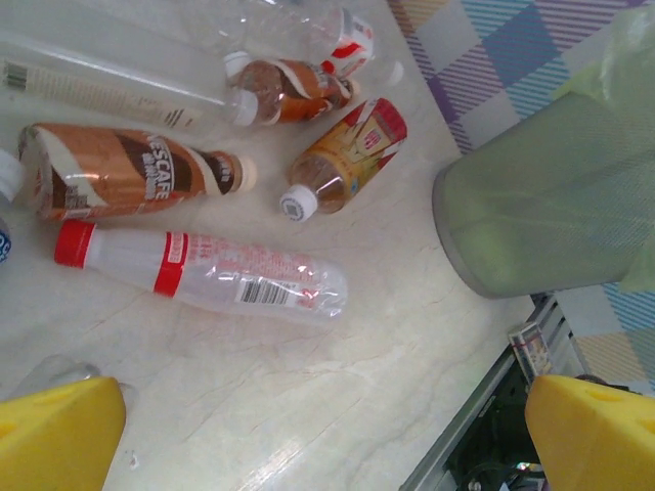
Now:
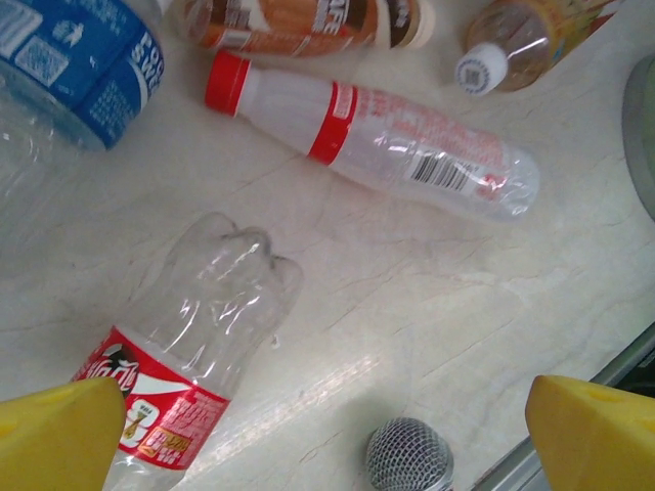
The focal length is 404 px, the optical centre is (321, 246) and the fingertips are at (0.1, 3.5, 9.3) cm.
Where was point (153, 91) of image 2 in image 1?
[1, 264]
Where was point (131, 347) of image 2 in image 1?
out of view
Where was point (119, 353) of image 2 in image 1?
out of view
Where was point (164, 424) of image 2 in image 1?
out of view
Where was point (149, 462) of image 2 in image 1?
out of view
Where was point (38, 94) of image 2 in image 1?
out of view
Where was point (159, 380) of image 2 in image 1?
out of view
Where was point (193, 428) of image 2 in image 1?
out of view
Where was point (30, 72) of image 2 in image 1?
out of view
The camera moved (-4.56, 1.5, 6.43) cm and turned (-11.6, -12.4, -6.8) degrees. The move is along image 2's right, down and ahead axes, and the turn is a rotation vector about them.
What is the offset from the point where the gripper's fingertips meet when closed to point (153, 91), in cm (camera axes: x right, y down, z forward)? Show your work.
In image 1: (1, 264)
Lens distortion: small
With the camera's turn undone = (1, 264) rotated by (11.6, 12.4, 6.8) degrees = (124, 155)
Disparity in y = 155 - 91 = 64 px
Pixels from centre = 155 - 246 = -91 px
Depth = (focal length * move down - pixels from centre * move ahead) / disparity = (404 * 1.5 - (-91) * 6.43) / 64 = (606 - (-585.13)) / 64 = 1191.13 / 64 = 18.6 cm
Right of the camera: about -7.9 cm
Down from the camera: about -7.2 cm
From the fingertips = (right, down, depth) - fingertips = (-7.9, -7.2, 18.6) - (0.1, 3.5, 9.3) = (-8.0, -10.7, 9.3) cm
Would closing now pinch that exact spot? no
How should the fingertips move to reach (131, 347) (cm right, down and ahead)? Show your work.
In image 1: out of view, so can't triangulate
Depth: about 15.5 cm
Right of the camera = (x - centre x) * depth / focal length = (131 - 321) * 15.5 / 404 = -7.3 cm
Down from the camera = (y - centre y) * depth / focal length = (347 - 246) * 15.5 / 404 = 3.9 cm
From the fingertips = (right, down, depth) - fingertips = (-7.3, 3.9, 15.5) - (0.1, 3.5, 9.3) = (-7.4, 0.4, 6.2) cm
Would closing now pinch that exact spot? no
